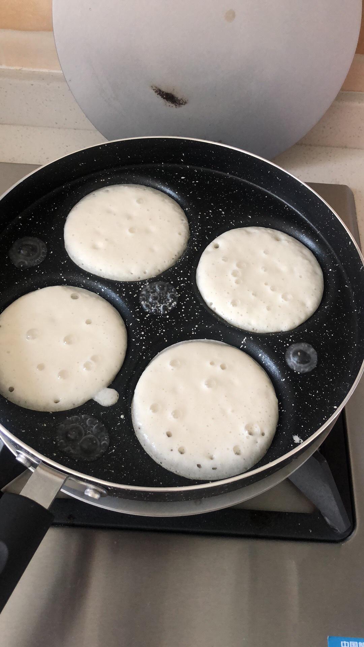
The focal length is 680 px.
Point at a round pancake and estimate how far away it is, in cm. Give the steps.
Position in the image: (204, 410)
Opposite edges: (137, 387), (274, 433)
Size in pixels = √((274 - 137)² + (433 - 387)²) = 145 px
Actual size ≈ 9.4 cm
Distance from the camera = focal length × actual size / size in pixels = 680 × 9.4 / 145 = 44.1 cm
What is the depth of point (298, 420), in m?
0.441
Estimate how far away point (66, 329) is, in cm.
46.0
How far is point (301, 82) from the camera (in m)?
0.579
